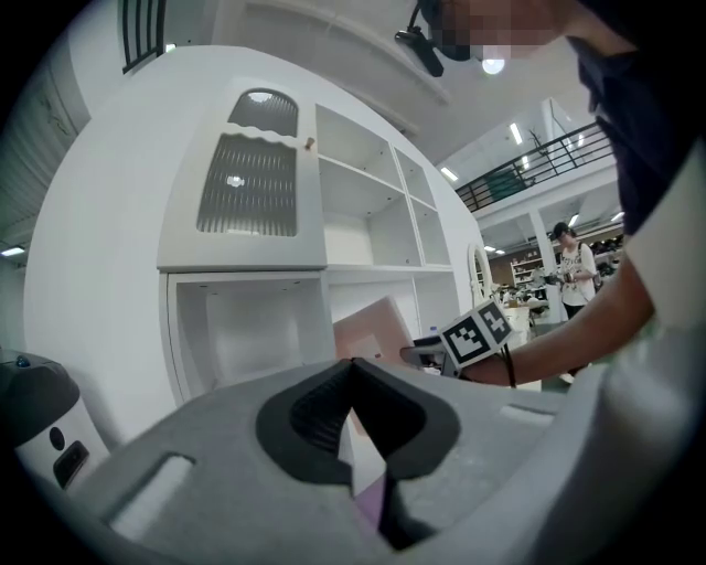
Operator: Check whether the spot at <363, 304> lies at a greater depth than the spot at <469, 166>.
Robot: no
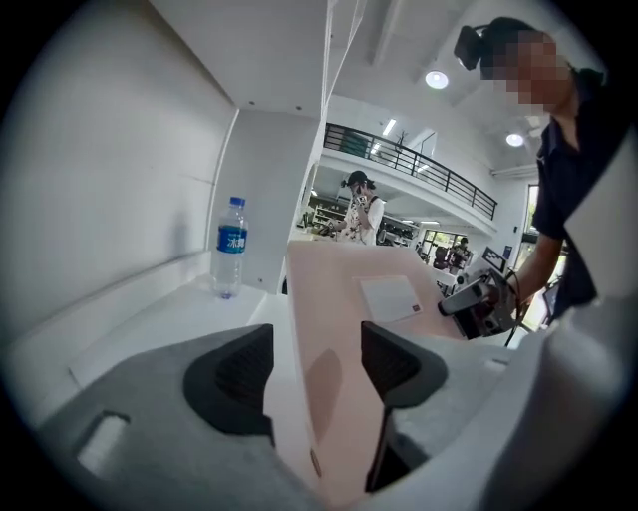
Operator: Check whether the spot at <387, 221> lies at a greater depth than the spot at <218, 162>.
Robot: yes
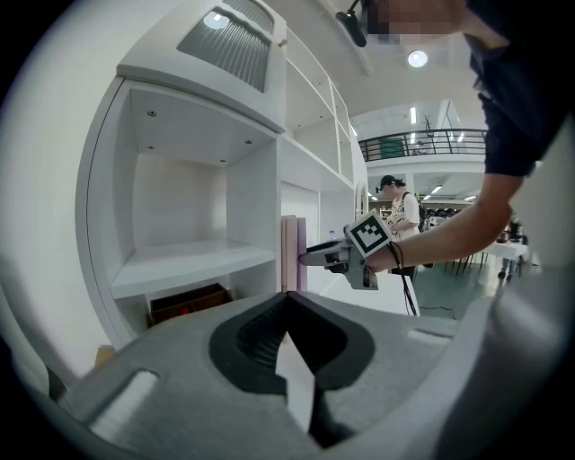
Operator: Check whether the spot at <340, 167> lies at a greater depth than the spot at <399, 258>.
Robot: yes
